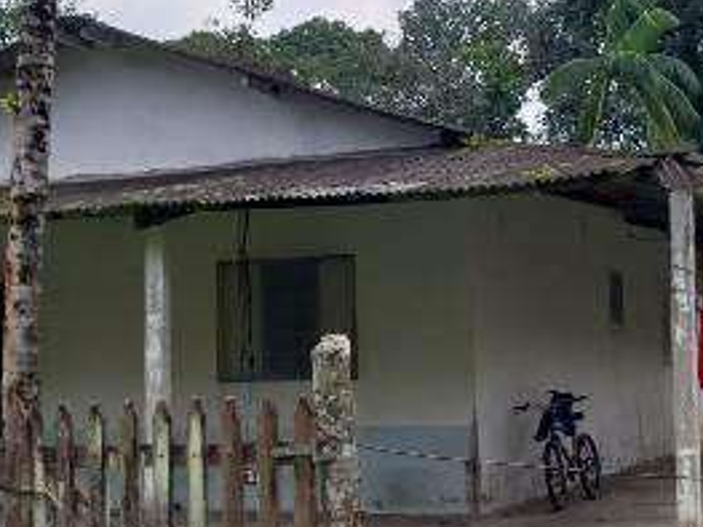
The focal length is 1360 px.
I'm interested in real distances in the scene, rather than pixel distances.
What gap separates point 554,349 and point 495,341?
154cm

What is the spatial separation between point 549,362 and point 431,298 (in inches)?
78.4

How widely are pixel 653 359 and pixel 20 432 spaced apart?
41.6ft

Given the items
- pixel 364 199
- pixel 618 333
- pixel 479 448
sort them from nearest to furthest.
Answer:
pixel 364 199
pixel 479 448
pixel 618 333

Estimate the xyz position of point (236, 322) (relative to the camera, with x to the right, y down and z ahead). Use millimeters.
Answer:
(-1040, 538, 12705)

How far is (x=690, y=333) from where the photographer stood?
898cm

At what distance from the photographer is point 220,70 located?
13.5 m

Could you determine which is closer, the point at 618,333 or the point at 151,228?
the point at 151,228

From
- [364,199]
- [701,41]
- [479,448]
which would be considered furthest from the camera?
[701,41]

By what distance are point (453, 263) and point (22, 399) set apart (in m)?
4.60

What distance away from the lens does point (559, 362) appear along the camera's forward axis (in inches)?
532

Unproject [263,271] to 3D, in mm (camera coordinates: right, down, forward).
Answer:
(-793, 72, 12622)

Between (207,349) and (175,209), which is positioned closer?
(175,209)

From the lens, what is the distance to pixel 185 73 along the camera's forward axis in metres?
13.7

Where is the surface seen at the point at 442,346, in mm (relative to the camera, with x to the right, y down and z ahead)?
(790, 717, 11780)

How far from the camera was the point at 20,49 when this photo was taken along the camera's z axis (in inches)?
337

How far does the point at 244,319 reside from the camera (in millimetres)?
12680

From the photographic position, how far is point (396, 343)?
1197 cm

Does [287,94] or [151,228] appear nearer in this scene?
[151,228]

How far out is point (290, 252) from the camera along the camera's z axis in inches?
492

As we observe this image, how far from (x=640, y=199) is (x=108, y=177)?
517cm

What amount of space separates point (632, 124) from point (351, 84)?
808 cm

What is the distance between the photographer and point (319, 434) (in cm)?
451
